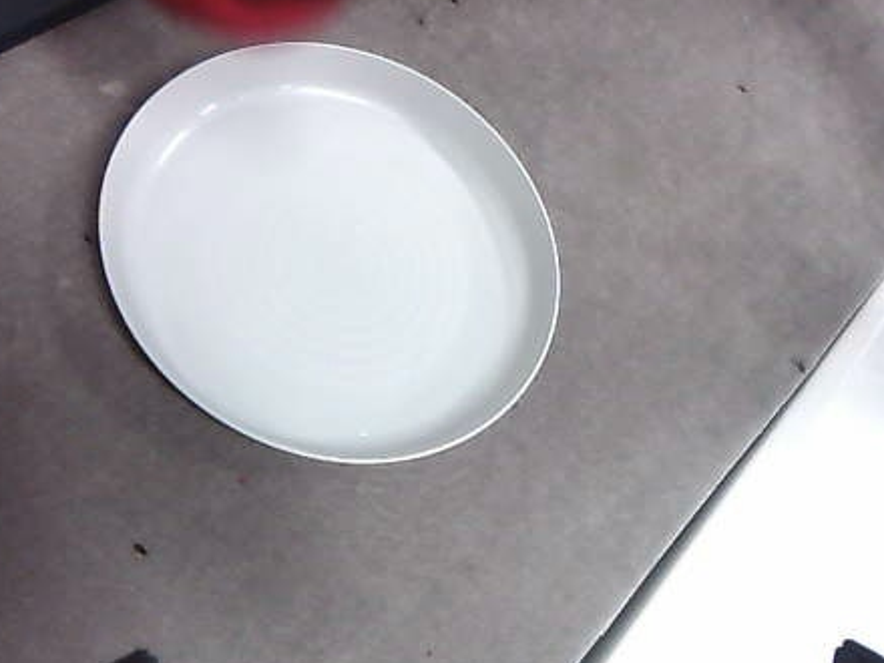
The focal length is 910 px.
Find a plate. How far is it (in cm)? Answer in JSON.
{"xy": [330, 244], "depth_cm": 38.4}
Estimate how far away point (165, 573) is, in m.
0.33
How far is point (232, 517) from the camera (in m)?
0.34
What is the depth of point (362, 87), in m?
0.40
